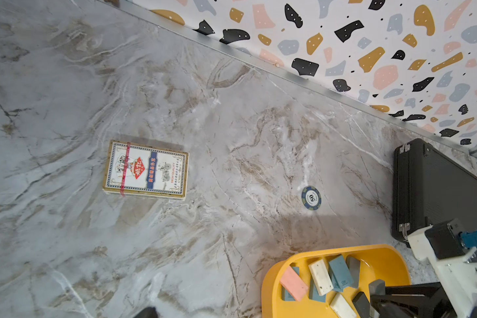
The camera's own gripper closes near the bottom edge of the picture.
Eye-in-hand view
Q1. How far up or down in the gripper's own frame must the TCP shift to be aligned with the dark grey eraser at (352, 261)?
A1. 7.1 in down.

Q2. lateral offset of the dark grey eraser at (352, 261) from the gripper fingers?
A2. 5.6 in right.

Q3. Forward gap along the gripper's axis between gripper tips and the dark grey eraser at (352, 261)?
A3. 8.7 in.

